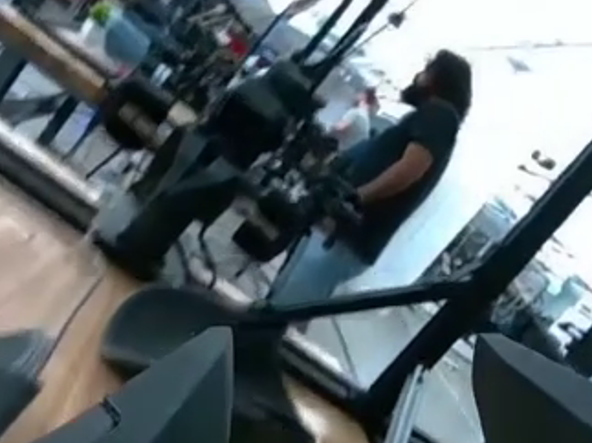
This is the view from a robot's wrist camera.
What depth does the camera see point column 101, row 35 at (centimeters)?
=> 240.5 centimeters
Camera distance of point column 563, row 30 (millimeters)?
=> 4178 millimeters
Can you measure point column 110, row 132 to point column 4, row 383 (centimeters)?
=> 33.9 centimeters
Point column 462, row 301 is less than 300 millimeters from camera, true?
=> nope
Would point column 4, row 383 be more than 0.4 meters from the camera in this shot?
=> nope
